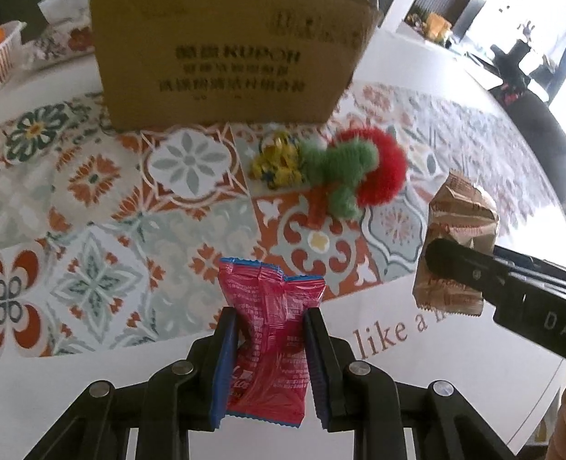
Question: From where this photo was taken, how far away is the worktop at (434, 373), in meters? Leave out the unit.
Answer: 0.21

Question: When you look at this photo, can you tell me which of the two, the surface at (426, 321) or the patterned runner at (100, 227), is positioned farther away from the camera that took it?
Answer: surface at (426, 321)

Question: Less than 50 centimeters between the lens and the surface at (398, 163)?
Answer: yes

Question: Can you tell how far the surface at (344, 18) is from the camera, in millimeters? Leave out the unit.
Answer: 177

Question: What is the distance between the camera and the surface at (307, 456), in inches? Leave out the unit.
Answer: 6

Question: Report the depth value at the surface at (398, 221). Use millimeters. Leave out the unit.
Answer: 272

